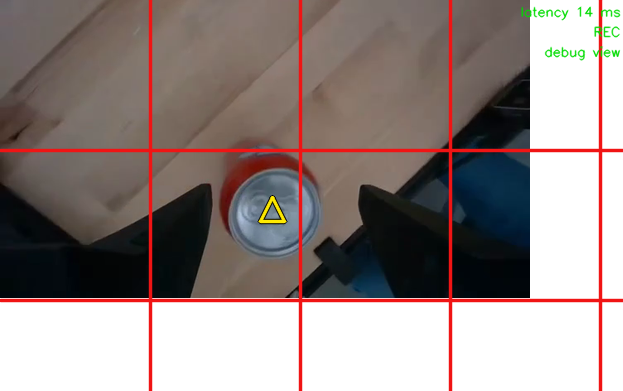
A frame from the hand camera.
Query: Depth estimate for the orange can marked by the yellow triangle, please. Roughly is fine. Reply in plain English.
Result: Around 6 inches.
